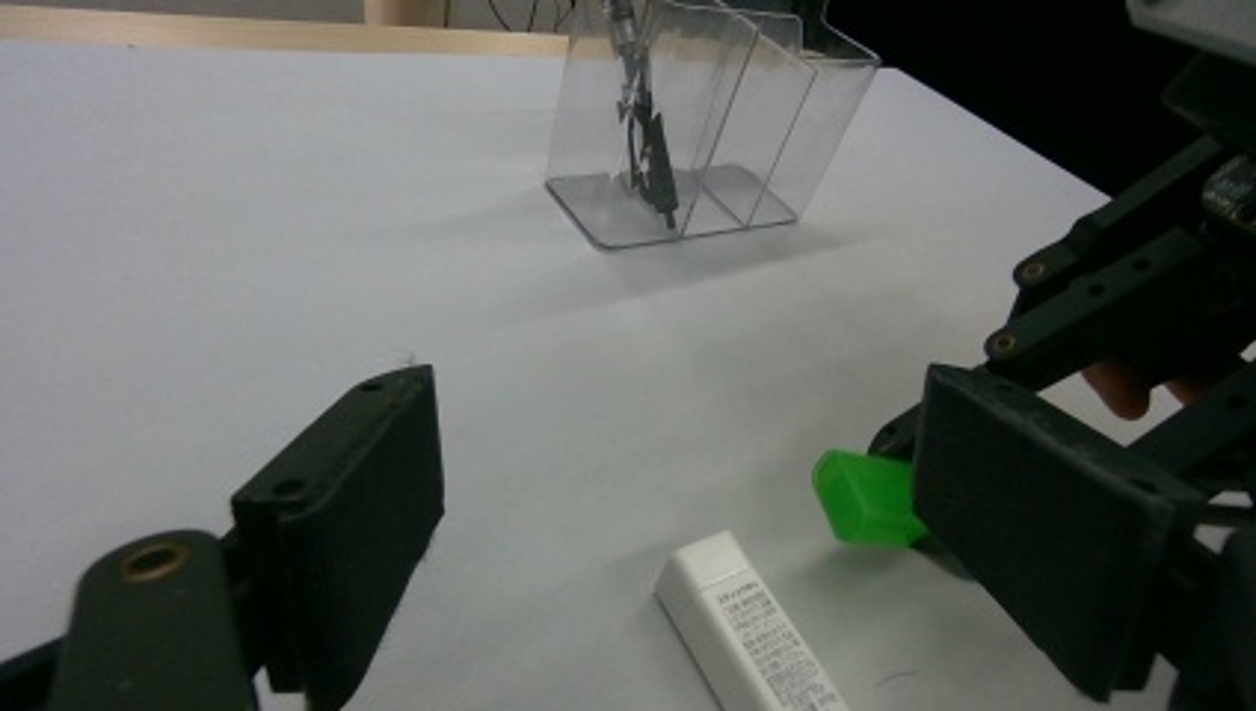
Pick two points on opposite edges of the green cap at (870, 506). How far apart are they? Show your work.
Actual size ≈ 2.2 cm
Edge pixels: (870, 457), (870, 543)
Apparent size = 543 - 457 = 86 px
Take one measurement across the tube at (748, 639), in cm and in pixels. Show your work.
Actual size ≈ 2.5 cm
Edge pixels: (700, 672), (786, 614)
Apparent size = √((786 - 700)² + (672 - 614)²) = 104 px
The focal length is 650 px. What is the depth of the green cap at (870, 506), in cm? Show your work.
Depth = focal length · actual size / apparent size = 650 · 2.2 / 86 = 16.6 cm
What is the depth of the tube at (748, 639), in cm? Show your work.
Depth = focal length · actual size / apparent size = 650 · 2.5 / 104 = 15.6 cm
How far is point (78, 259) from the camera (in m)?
0.202
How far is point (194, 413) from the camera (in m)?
0.173
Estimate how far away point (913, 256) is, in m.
0.350
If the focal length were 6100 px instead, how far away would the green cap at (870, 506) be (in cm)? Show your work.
Depth = focal length · actual size / apparent size = 6100 · 2.2 / 86 = 156.0 cm
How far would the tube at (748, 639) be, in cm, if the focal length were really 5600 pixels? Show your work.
Depth = focal length · actual size / apparent size = 5600 · 2.5 / 104 = 134.6 cm
